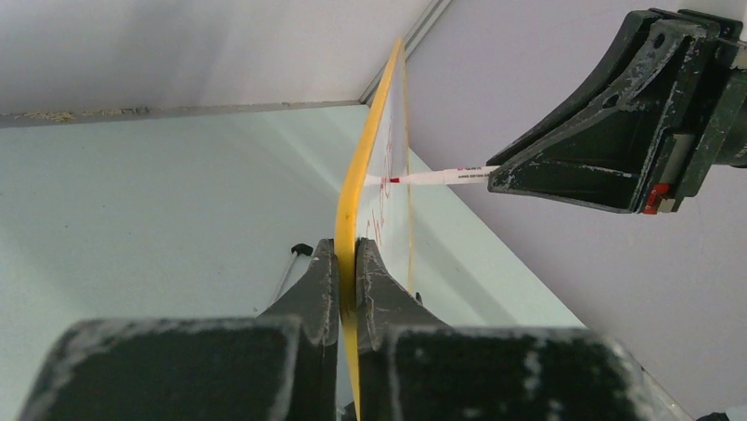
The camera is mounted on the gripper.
Q1. Left or right: which way must the jaws travel to line up with the marker? Reply in plain English.
A1. Looks like right.

Q2. What is the distance between the camera and the marker (inches)? Reply in plain English.
A2. Looks like 10.1 inches.

